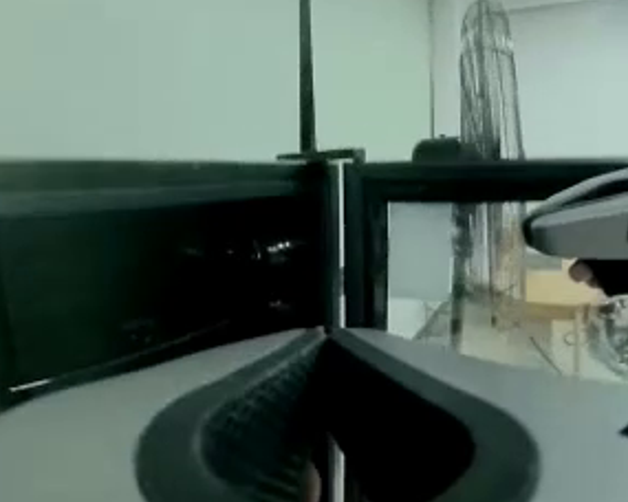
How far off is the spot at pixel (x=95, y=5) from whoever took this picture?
22.0 in
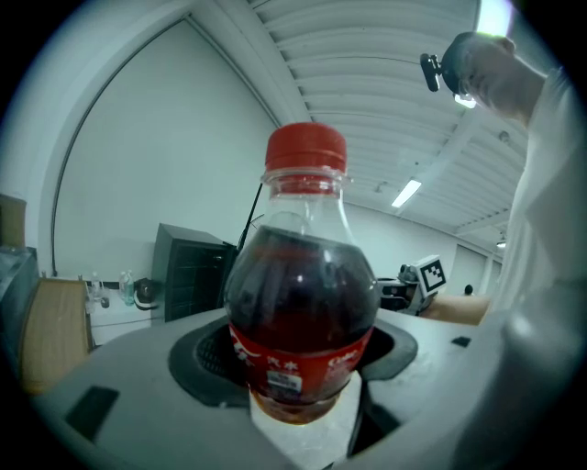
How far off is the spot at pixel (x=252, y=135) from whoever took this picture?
54.2 in
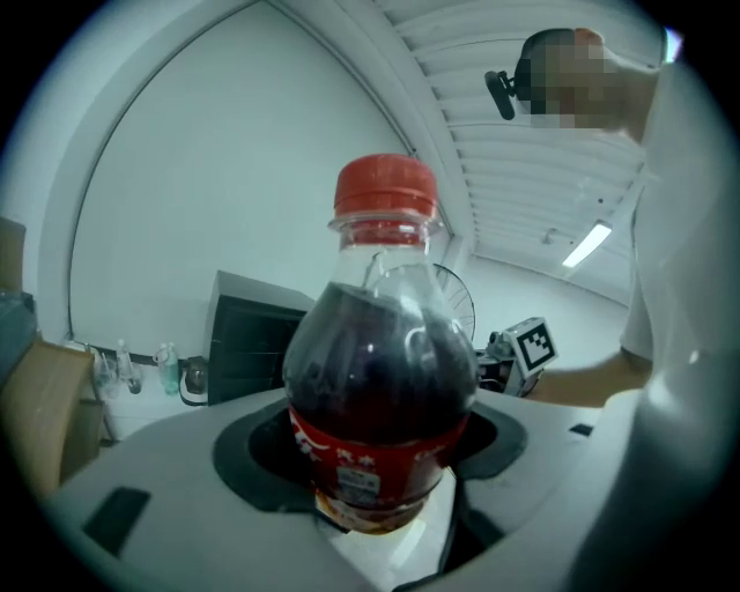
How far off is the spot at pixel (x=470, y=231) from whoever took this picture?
114.9 in
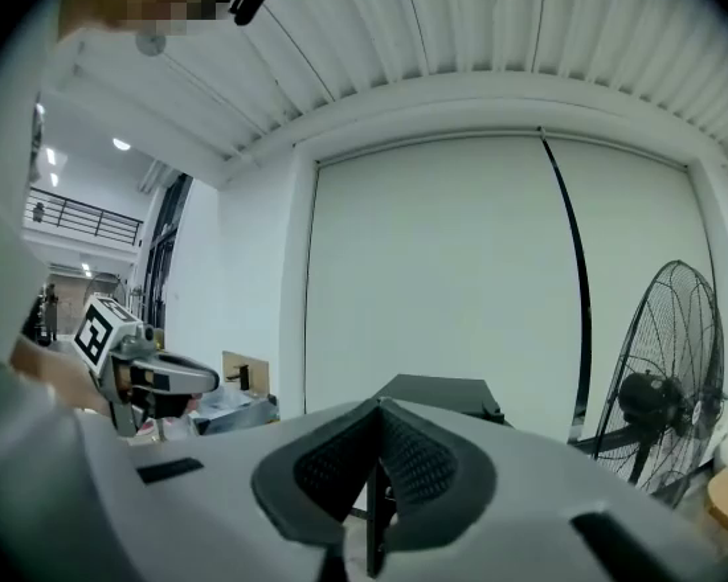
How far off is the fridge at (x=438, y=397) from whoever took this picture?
22.5 in
